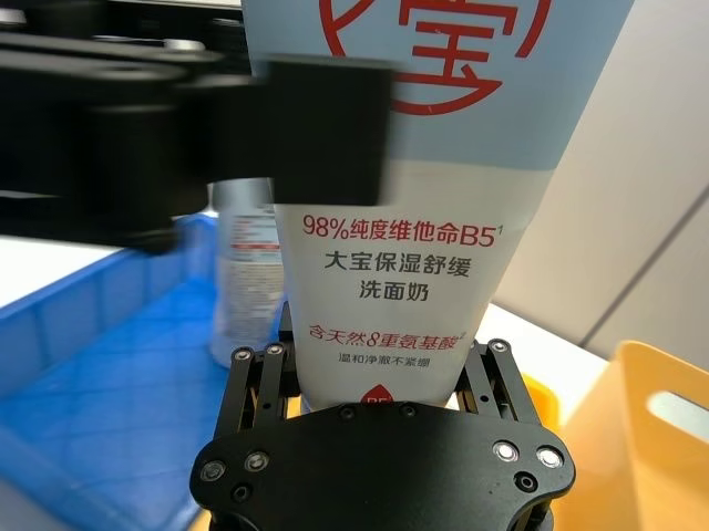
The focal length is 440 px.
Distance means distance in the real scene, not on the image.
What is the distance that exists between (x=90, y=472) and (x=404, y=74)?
309mm

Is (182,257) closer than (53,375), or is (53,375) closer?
(53,375)

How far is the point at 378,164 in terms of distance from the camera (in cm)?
7.7

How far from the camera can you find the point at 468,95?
7.3 cm

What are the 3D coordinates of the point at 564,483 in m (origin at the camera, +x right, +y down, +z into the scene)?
(0.049, 0.052, 0.101)

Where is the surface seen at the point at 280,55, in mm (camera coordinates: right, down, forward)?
(-12, -33, 69)

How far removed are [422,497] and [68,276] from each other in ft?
0.990

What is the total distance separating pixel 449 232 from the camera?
0.294 feet

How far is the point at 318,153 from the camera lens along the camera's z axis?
0.248 feet

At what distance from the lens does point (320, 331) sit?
11.0cm

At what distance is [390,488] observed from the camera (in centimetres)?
10.0

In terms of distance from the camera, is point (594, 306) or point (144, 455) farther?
point (594, 306)

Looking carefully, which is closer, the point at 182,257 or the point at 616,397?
the point at 616,397

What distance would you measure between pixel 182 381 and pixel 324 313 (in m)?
0.275

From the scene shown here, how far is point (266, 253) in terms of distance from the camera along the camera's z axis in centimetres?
26.9

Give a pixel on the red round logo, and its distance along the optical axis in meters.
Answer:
(452,55), 0.069 meters

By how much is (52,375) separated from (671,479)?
0.527 meters

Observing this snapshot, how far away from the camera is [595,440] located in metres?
0.314
